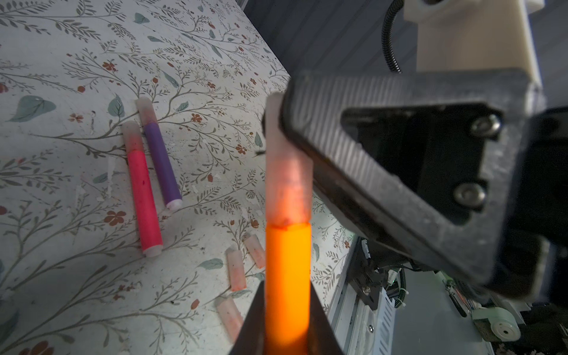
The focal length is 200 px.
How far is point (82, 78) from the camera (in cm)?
21.2
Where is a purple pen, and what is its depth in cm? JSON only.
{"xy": [166, 178], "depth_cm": 20.6}
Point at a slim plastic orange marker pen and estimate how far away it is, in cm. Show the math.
Pixel: (288, 263)
Edges: (267, 224), (309, 224)
Apparent size = 309 - 267 = 42 px
Real size: about 1.3 cm
Depth = focal length * real size / apparent size = 200 * 1.3 / 42 = 6.2 cm
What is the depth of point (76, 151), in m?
0.178
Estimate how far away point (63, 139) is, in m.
0.177
